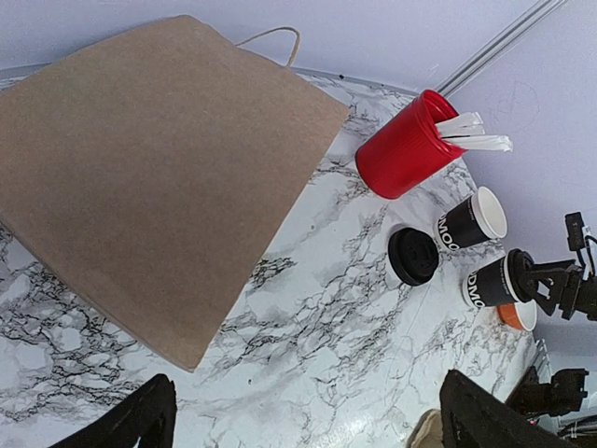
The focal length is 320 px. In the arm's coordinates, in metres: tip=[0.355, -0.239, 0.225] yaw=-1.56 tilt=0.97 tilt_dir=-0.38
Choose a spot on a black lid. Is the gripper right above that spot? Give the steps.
Black lid: at (413, 256)
Going straight down, the gripper lands at: (195, 373)
Error right in the picture ≈ 0.284 m
Error up in the picture ≈ 0.158 m
Picture right, in the arm's axes = (cos(yaw), sin(yaw)) = (cos(-1.56), sin(-1.56)) = (0.011, -1.000)
Picture up, in the arm's axes = (-sin(yaw), cos(yaw)) = (1.000, 0.011)
Move = error right × picture right + error up × picture up = 0.284 × (0.011, -1.000) + 0.158 × (1.000, 0.011) = (0.161, -0.282) m
Target = tip + move = (0.355, -0.239) + (0.161, -0.282) = (0.516, -0.521) m
Distance to move = √(0.161² + (-0.282)²) = 0.325 m
Lined up (within 0.02 m)? 0.325 ≥ 0.02, so no
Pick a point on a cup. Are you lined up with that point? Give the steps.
Cup: at (476, 221)
Going straight down, the gripper lands at: (195, 373)
Error right in the picture ≈ 0.369 m
Error up in the picture ≈ 0.204 m
Picture right, in the arm's axes = (cos(yaw), sin(yaw)) = (cos(-1.56), sin(-1.56)) = (0.011, -1.000)
Picture up, in the arm's axes = (-sin(yaw), cos(yaw)) = (1.000, 0.011)
Move = error right × picture right + error up × picture up = 0.369 × (0.011, -1.000) + 0.204 × (1.000, 0.011) = (0.208, -0.367) m
Target = tip + move = (0.355, -0.239) + (0.208, -0.367) = (0.563, -0.606) m
Distance to move = √(0.208² + (-0.367)²) = 0.422 m
Lined up (within 0.02 m)? 0.422 ≥ 0.02, so no
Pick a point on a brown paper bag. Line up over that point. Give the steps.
Brown paper bag: at (160, 151)
Going straight down, the gripper lands at: (195, 373)
Error right in the picture ≈ -0.064 m
Error up in the picture ≈ 0.155 m
Picture right, in the arm's axes = (cos(yaw), sin(yaw)) = (cos(-1.56), sin(-1.56)) = (0.011, -1.000)
Picture up, in the arm's axes = (-sin(yaw), cos(yaw)) = (1.000, 0.011)
Move = error right × picture right + error up × picture up = -0.064 × (0.011, -1.000) + 0.155 × (1.000, 0.011) = (0.154, 0.066) m
Target = tip + move = (0.355, -0.239) + (0.154, 0.066) = (0.509, -0.173) m
Distance to move = √(0.154² + 0.066²) = 0.168 m
Lined up before moving (within 0.02 m)? 0.168 ≥ 0.02, so no
